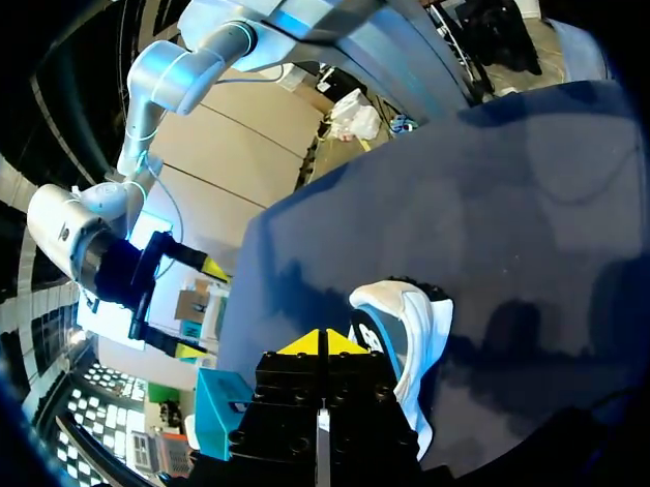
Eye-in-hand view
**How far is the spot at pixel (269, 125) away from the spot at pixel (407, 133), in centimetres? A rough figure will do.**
about 243 cm

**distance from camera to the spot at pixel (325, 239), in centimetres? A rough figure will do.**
about 48 cm

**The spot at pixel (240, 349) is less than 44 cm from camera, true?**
no

